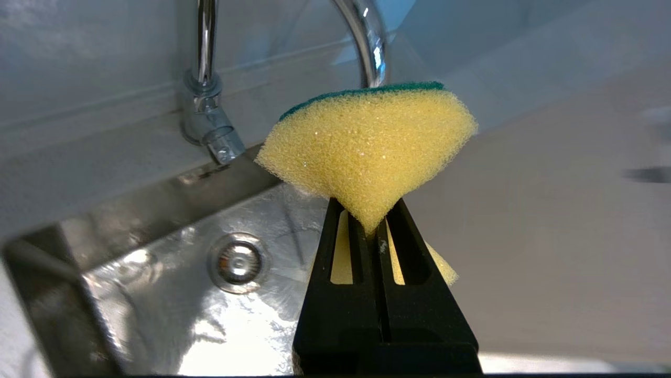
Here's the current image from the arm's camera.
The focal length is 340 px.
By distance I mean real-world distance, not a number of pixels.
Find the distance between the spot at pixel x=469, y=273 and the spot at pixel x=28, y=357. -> 65.7 cm
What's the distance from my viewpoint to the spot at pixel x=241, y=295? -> 60.1 cm
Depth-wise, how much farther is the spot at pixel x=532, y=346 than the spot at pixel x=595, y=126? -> 21.0 cm
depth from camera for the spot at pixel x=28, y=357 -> 33.1 cm
